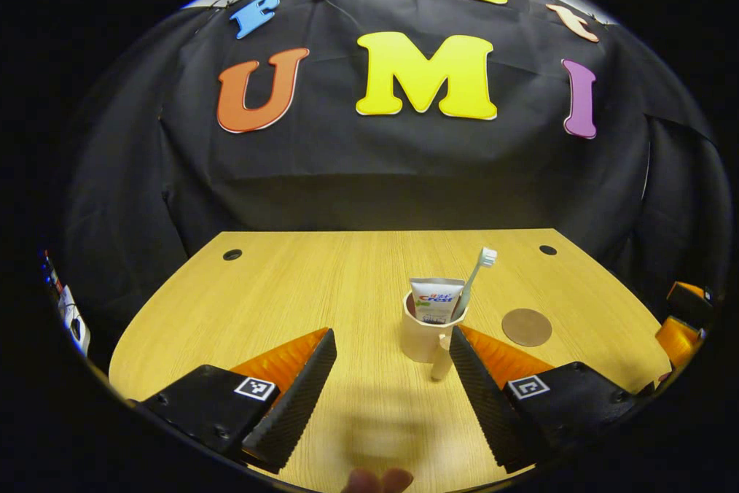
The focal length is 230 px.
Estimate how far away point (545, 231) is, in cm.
62.2
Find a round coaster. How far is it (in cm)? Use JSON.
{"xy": [526, 324], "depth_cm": 31.0}
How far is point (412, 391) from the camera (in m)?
0.22
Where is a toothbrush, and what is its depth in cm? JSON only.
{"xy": [461, 305], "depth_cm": 22.1}
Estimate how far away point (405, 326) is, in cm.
24.8
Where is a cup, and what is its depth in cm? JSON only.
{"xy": [419, 335], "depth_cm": 23.2}
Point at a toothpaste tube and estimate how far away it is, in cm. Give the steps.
Pixel: (436, 292)
Edge pixels: (414, 300), (457, 300)
Apparent size = 457 - 414 = 43 px
Actual size ≈ 4.1 cm
Depth = focal length * actual size / apparent size = 230 * 4.1 / 43 = 21.9 cm
